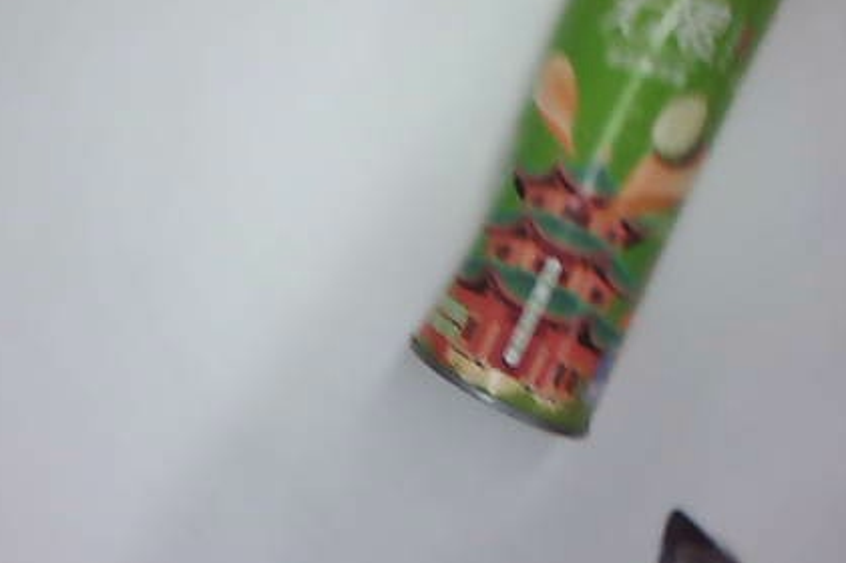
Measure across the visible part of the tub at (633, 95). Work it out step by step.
Physical size ≈ 6.1 cm
Edge pixels: (565, 2), (738, 82)
Apparent size = √((738 − 565)² + (82 − 2)²) = 191 px
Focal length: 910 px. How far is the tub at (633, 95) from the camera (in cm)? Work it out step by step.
Depth = focal length × physical size / apparent size = 910 × 6.1 / 191 = 29.1 cm
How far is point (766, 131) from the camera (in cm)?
34.4
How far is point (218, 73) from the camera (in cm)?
38.0
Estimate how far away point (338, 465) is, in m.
0.364
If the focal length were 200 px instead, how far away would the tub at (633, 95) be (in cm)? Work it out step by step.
Depth = focal length × physical size / apparent size = 200 × 6.1 / 191 = 6.4 cm
